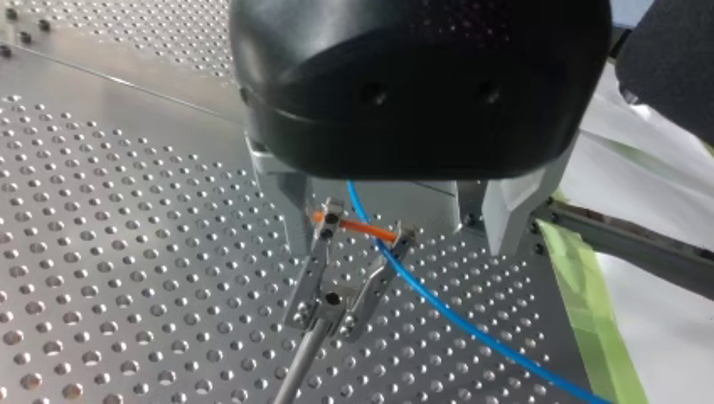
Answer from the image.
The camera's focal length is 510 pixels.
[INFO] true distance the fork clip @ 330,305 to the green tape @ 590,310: 328mm
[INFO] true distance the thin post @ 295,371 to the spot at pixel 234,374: 83mm
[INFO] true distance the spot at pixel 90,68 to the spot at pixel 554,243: 457mm
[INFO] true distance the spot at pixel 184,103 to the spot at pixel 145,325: 240mm
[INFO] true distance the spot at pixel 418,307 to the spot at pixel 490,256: 109mm
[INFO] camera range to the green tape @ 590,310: 443mm
